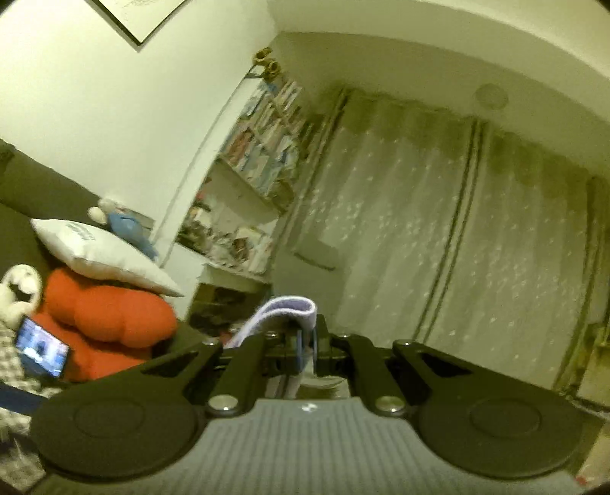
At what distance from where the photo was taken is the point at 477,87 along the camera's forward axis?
4.891 ft

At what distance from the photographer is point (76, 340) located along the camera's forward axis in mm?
456

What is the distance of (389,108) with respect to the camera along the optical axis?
214.0 centimetres

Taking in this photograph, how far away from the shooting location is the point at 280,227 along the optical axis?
2.282 m

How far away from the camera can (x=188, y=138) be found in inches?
51.33

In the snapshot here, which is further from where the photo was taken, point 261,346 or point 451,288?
point 451,288

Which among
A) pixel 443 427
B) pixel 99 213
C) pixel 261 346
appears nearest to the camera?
pixel 443 427

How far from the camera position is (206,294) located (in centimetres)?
173.4

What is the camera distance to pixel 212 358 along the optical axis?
8.1 cm

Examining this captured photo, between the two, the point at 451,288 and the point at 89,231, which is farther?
the point at 451,288

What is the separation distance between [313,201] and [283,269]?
0.653 m

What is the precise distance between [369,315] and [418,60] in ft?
5.948

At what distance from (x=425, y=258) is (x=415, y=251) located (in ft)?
0.280

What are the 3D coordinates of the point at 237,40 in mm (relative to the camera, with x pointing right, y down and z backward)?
(-394, -1213, -1246)

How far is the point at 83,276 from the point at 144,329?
0.656ft

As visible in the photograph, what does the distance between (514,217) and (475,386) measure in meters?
2.181

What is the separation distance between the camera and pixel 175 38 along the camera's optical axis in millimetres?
922

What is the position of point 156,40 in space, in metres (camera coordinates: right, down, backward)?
(-0.658, -0.937, -0.851)

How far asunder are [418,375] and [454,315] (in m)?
1.885

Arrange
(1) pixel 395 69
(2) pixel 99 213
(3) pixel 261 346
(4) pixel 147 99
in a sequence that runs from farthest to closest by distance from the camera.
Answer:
(1) pixel 395 69, (4) pixel 147 99, (2) pixel 99 213, (3) pixel 261 346

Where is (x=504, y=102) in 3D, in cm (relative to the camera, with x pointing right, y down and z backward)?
(144.1, -109.3, -147.2)

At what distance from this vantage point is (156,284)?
2.244ft

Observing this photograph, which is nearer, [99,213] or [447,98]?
[99,213]
